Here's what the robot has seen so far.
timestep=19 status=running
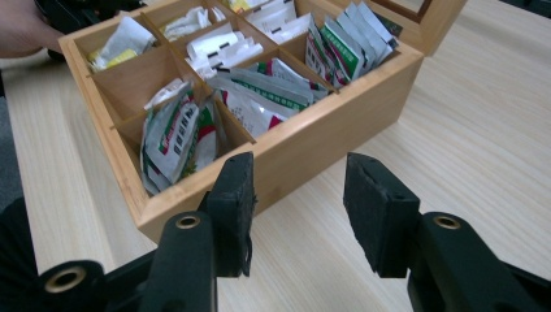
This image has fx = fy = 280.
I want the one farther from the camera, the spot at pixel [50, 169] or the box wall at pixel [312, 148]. Given the spot at pixel [50, 169] and the box wall at pixel [312, 148], the farther one from the lens is the spot at pixel [50, 169].
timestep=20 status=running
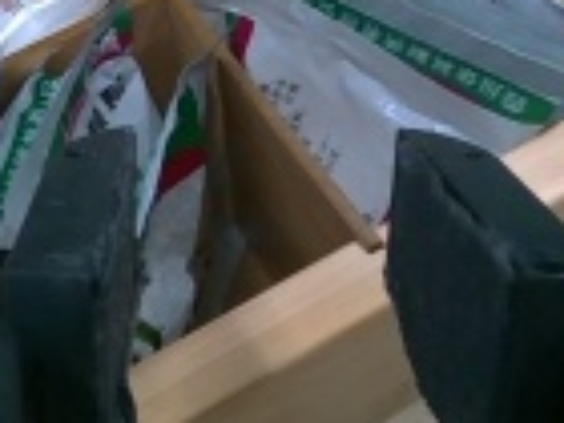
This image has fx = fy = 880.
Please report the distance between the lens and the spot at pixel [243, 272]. The camera sees the spot at pixel [243, 272] at a depth of 196 mm.
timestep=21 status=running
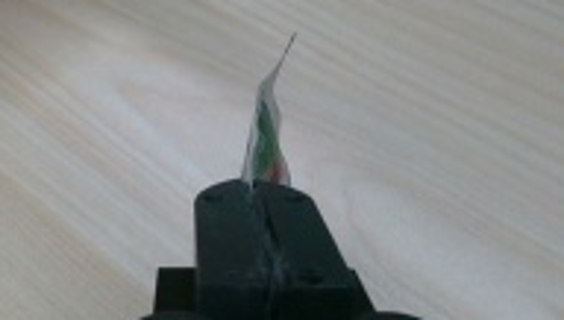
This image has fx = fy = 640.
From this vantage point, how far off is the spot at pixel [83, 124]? Looking through the camera, the spot at pixel [83, 124] is about 218 mm away.
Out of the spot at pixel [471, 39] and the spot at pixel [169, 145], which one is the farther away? Looking at the spot at pixel [471, 39] and the spot at pixel [169, 145], the one further back is the spot at pixel [471, 39].
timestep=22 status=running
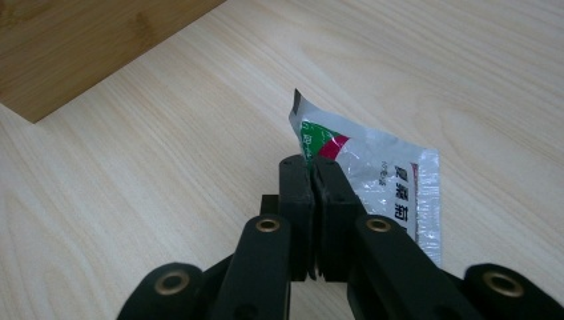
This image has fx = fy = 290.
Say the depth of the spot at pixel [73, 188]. The camera is separated from the spot at pixel [73, 188] by 147 mm.
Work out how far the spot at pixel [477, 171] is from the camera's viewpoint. The distance between the lens and the spot at pixel [477, 171] is 140 mm.
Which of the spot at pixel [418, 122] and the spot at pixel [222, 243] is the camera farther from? Measured from the camera, the farther of the spot at pixel [418, 122] and the spot at pixel [222, 243] is the spot at pixel [418, 122].
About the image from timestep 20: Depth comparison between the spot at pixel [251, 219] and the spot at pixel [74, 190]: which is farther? Of the spot at pixel [251, 219] and the spot at pixel [74, 190], the more remote from the camera is the spot at pixel [251, 219].
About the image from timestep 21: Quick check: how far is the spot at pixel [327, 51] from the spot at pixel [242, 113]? As the crow flies, the spot at pixel [327, 51] to the spot at pixel [242, 113] is 44 mm.
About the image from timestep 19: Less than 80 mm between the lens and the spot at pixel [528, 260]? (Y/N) N
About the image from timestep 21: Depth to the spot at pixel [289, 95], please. The distance from the camera to the spot at pixel [289, 95] is 232 mm.
